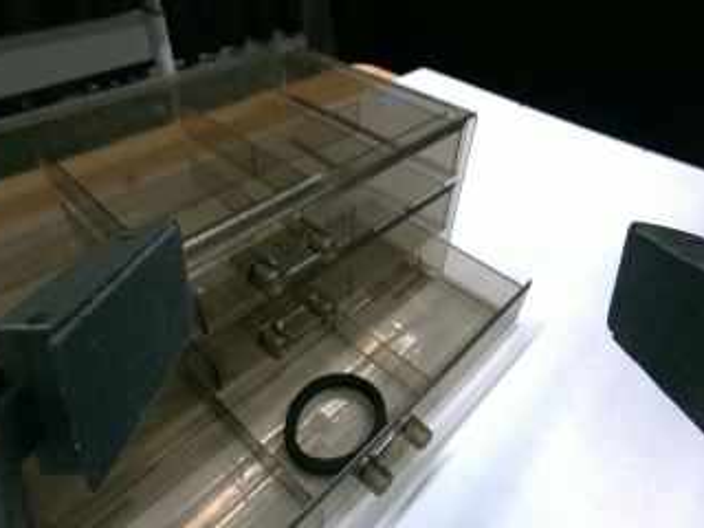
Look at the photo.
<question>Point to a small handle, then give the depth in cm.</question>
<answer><394, 452>, 19 centimeters</answer>
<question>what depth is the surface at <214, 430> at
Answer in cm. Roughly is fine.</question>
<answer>21 centimeters</answer>
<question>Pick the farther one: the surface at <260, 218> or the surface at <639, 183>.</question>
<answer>the surface at <639, 183></answer>
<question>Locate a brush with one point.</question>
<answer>I don't see any brush in this image.</answer>
